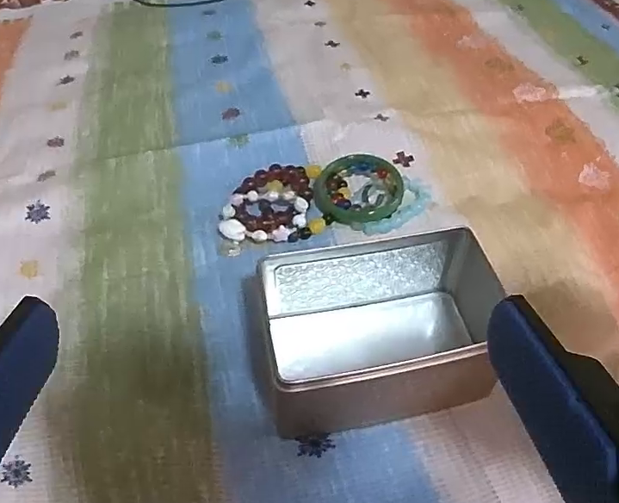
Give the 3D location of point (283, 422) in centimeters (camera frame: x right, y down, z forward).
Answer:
(-1.3, 9.9, 29.4)

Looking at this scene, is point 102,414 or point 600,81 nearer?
point 102,414

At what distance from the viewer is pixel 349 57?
0.603m

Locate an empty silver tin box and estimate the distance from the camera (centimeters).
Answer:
(373,335), 35.9 centimeters

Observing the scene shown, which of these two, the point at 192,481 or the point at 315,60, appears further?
the point at 315,60

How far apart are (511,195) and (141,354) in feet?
1.098

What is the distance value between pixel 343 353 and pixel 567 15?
2.272 feet

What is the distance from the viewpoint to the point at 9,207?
1.407 feet

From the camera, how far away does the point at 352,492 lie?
0.286 meters

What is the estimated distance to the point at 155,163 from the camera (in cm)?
47.6

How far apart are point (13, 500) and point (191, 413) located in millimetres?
130

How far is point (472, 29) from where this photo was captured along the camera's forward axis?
2.172 ft

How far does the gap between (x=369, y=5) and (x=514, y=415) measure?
60.3 centimetres

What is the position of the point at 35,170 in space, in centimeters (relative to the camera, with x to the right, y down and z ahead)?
(-26.7, -7.1, 46.4)

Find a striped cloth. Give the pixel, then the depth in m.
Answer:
(136,139), 0.501 m

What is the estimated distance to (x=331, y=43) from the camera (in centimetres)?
62.5

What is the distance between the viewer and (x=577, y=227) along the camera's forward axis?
0.425 m

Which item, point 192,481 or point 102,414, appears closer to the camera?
point 192,481

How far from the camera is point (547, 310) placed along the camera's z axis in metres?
0.370
